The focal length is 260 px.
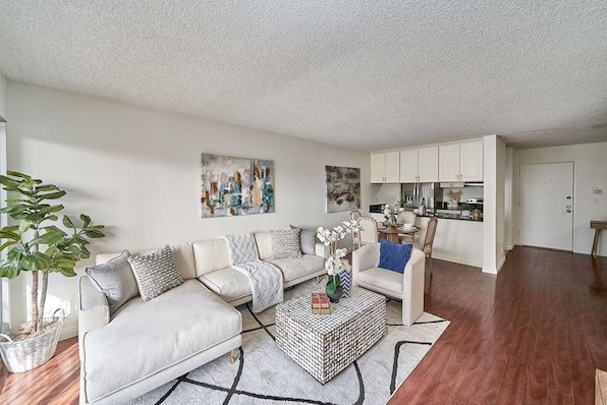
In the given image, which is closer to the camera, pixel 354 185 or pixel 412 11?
pixel 412 11

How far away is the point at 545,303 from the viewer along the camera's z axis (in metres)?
3.06

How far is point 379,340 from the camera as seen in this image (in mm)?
2359

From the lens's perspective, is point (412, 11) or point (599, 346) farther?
point (599, 346)

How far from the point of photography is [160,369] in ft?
5.66

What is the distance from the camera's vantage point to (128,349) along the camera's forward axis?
64.8 inches

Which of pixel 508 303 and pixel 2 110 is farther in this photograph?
pixel 508 303

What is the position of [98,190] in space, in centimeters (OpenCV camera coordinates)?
(-214, -12, 271)

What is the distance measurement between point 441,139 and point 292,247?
10.9 feet

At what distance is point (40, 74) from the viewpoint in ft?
7.19

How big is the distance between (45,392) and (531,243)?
8204mm

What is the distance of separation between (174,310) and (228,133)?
2481 mm

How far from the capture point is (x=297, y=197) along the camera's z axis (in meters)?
4.64

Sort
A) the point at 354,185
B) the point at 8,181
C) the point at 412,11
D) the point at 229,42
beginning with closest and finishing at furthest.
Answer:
the point at 412,11, the point at 229,42, the point at 8,181, the point at 354,185

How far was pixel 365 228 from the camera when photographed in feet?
14.4

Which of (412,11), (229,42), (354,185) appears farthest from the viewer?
(354,185)

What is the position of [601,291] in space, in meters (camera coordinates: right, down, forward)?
(4.04, 1.21, 3.39)

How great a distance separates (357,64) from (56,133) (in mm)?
2854

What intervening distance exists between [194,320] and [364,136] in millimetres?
3739

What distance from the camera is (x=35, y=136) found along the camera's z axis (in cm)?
240

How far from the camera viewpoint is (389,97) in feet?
8.54

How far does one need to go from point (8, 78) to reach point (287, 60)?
8.04 ft

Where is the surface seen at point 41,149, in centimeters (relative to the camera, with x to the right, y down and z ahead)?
(-243, -49, 242)
